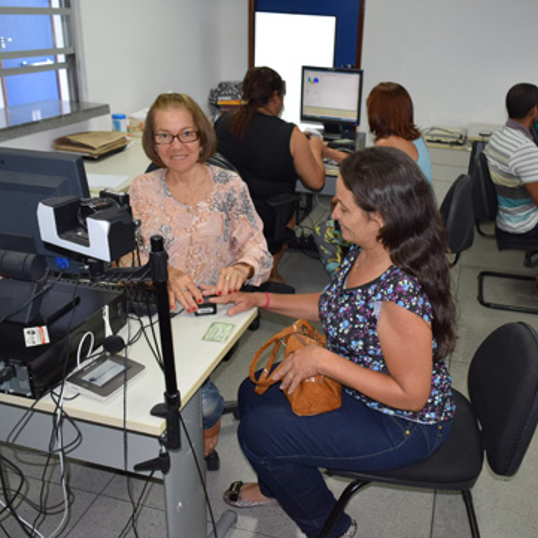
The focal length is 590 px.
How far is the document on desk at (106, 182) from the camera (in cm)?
266.4
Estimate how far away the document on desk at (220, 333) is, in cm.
161.8
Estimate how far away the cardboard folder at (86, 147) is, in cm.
310.0
